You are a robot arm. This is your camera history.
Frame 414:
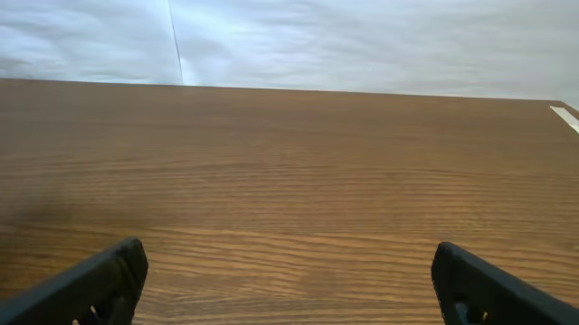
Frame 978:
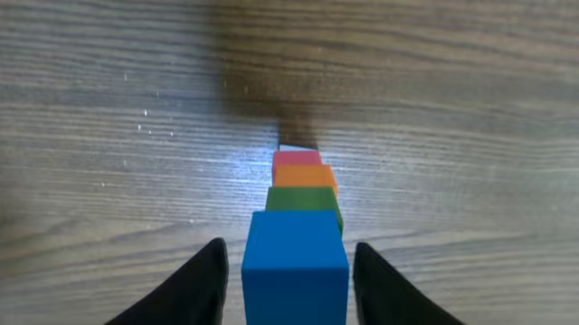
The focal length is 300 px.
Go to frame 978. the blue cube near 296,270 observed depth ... 7.5 cm.
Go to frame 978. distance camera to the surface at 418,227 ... 21.8 cm.
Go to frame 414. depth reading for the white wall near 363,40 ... 56.6 cm.
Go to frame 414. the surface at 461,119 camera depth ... 55.0 cm.
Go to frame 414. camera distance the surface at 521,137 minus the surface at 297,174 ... 10.2 cm.
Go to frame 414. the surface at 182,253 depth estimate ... 29.3 cm.
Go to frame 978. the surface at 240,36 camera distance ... 17.1 cm.
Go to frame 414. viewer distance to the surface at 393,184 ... 39.2 cm.
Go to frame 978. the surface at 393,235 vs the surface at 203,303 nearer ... The surface at 203,303.
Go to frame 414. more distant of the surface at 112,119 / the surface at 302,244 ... The surface at 112,119.
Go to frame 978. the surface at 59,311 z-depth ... 24.2 cm.
